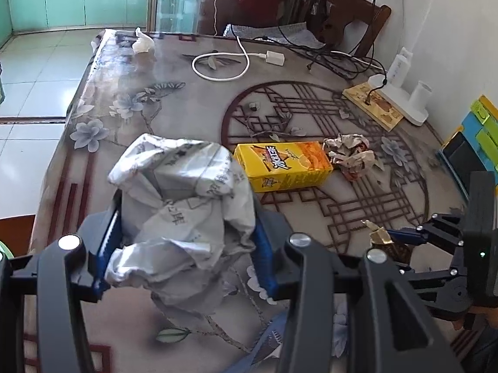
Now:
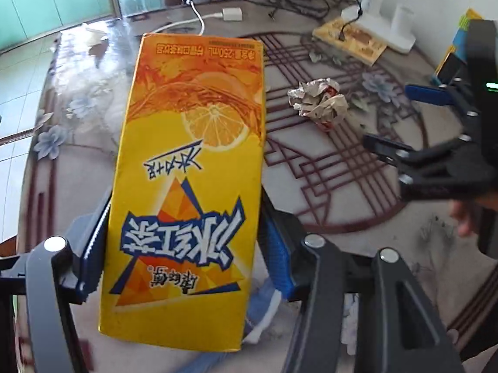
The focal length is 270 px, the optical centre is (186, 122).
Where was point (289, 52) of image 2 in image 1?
[323, 105]
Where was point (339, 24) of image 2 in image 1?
[366, 89]
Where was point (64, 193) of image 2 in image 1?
[102, 189]
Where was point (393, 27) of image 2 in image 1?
[411, 100]
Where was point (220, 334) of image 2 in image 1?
moved
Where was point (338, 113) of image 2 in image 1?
[366, 166]
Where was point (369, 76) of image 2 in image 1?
[387, 141]
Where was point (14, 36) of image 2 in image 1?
[35, 21]
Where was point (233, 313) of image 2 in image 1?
moved
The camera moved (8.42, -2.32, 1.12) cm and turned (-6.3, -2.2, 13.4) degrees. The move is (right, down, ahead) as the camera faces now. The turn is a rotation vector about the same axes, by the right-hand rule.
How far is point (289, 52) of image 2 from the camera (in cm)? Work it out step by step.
In image 1: (323, 105)
Lens distortion: too large to triangulate
Depth by eye: about 48.1 cm
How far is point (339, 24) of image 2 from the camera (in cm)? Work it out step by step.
In image 1: (366, 89)
Lens distortion: too large to triangulate
Depth by eye: about 54.2 cm
